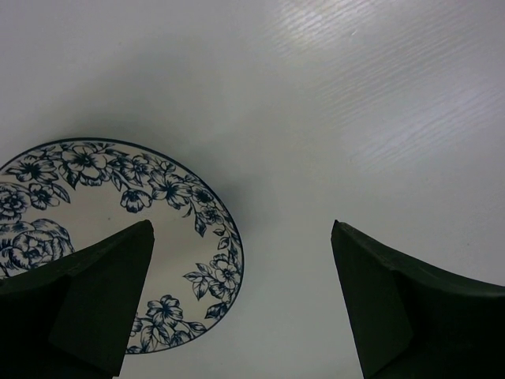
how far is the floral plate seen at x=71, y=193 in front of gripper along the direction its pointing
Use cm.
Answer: 7.6 centimeters or so.
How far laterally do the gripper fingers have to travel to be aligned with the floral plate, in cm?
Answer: Should be 14.0 centimeters left.
